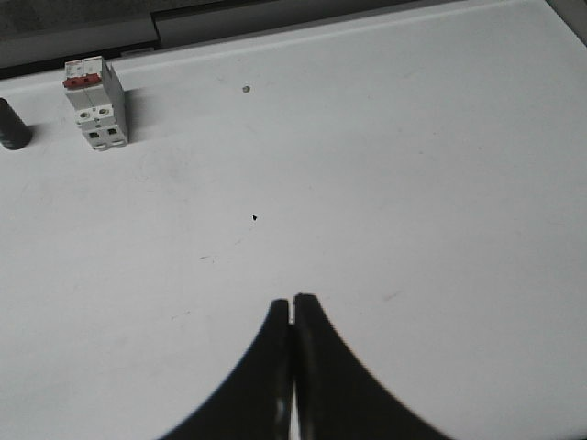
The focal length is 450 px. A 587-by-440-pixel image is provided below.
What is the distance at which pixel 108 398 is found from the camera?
0.342 meters

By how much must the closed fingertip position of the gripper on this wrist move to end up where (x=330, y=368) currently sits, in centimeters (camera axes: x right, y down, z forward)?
(0.4, -0.4, -3.7)

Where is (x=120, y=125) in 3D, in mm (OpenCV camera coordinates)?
(-171, -85, 457)

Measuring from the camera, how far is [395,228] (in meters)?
0.410

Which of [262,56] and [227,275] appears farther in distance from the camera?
[262,56]

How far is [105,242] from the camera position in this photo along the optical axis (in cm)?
41.3

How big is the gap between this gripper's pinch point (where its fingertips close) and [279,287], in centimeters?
27.0

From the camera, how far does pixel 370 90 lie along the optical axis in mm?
505

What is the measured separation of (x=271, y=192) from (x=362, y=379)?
36.4 cm

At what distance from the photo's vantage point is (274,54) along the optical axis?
543 millimetres

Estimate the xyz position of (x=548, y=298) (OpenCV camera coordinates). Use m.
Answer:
(0.210, 0.072, 0.371)

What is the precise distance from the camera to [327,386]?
74 mm

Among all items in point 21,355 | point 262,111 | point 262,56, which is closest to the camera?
point 21,355

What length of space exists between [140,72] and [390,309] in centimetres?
38.8

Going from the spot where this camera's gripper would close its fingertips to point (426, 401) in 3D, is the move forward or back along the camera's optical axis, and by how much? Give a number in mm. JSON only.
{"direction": "forward", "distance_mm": 217}

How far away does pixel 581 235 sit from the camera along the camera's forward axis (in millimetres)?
401

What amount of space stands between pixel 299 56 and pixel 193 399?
390 millimetres

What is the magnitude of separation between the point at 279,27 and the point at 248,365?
55.8 centimetres

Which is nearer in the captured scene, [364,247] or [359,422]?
[359,422]

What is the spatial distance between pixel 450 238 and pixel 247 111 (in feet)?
0.819

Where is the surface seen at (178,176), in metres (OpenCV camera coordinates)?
(-0.112, -0.033, 0.451)

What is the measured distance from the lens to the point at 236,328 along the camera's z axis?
366 mm

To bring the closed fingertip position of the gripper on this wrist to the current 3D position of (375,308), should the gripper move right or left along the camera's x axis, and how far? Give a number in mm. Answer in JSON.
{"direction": "right", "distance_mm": 67}

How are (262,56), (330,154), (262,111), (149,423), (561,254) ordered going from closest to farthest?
1. (149,423)
2. (561,254)
3. (330,154)
4. (262,111)
5. (262,56)

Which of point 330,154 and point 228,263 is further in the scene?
point 330,154

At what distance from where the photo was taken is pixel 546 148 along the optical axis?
453 millimetres

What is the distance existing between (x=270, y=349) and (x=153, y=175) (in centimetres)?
39.4
